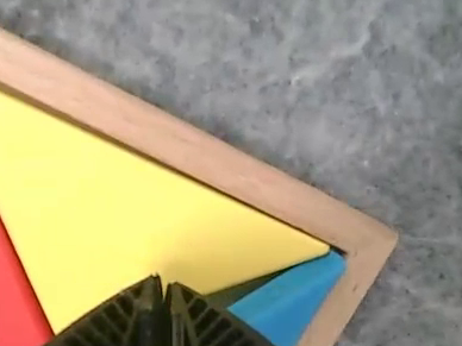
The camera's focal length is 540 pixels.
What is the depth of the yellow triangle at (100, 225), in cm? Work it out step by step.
Real size ≈ 4.8 cm
Opposite edges: (52, 329), (134, 153)
Size in the image = √((134 - 52)² + (329 - 153)²) = 194 px
Depth = focal length × real size / size in the image = 540 × 4.8 / 194 = 13.4 cm
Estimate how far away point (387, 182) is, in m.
0.135
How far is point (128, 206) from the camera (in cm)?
12.6
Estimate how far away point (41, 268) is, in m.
0.128
